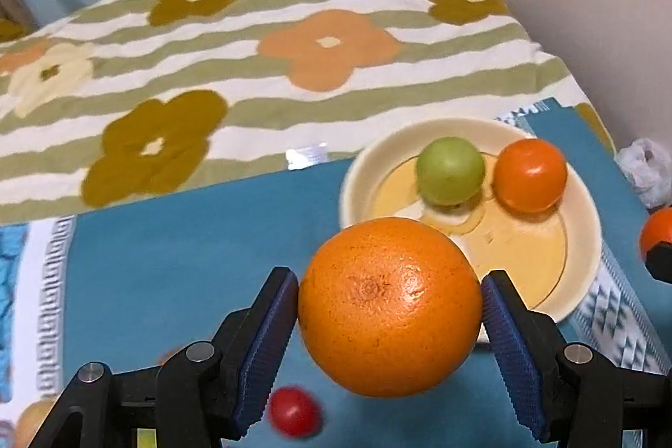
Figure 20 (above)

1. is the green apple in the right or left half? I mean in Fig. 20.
Right
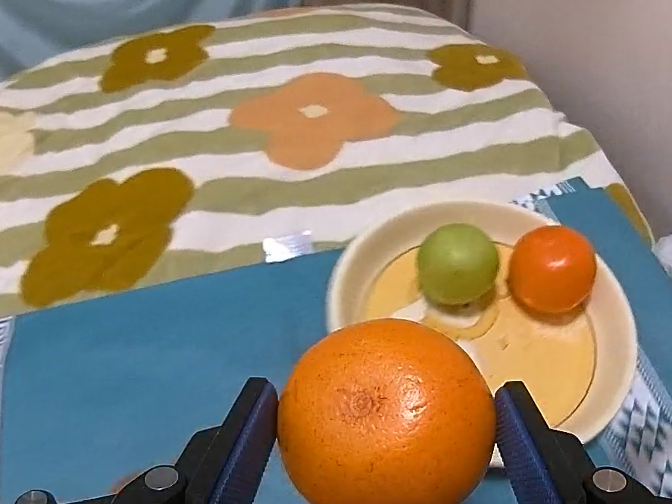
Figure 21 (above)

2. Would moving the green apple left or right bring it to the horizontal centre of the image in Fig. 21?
Left
